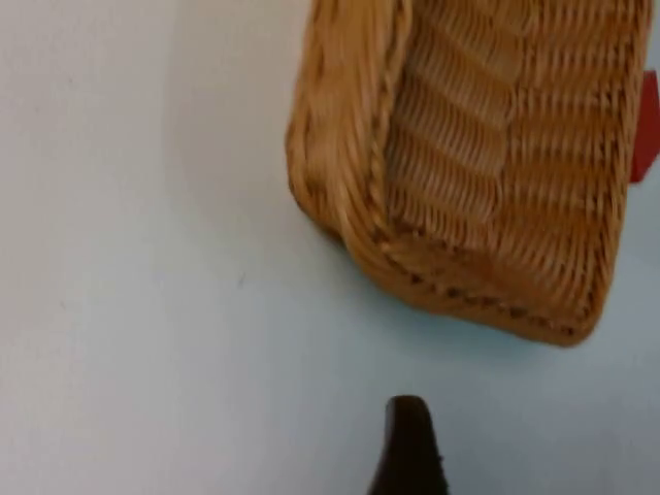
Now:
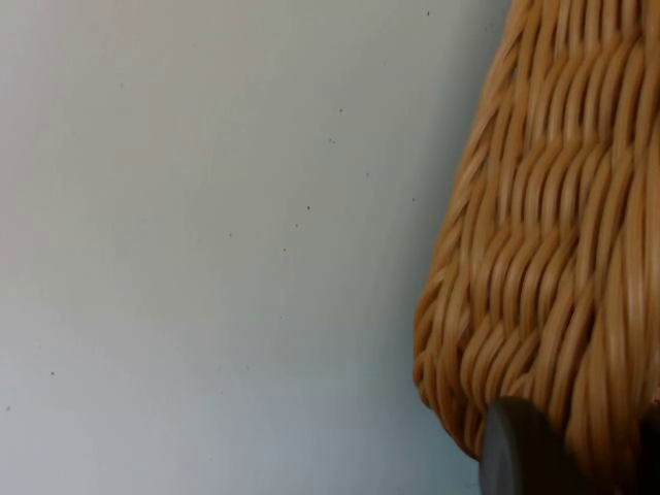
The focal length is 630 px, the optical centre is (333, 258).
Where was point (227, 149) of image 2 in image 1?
out of view
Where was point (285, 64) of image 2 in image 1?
out of view
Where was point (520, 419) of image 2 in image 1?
on the gripper
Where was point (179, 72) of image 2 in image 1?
out of view
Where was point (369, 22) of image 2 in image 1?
out of view
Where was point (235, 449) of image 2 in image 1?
[252, 182]
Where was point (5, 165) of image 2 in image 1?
out of view
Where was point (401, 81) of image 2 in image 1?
out of view
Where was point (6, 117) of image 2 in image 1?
out of view
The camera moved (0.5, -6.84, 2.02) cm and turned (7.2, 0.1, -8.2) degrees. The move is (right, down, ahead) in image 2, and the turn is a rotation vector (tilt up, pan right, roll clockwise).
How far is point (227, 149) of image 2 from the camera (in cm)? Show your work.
Same point in image 1: out of view, so can't triangulate
Depth: about 20.5 cm
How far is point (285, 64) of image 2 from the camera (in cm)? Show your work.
Same point in image 1: out of view, so can't triangulate
Depth: about 21.8 cm
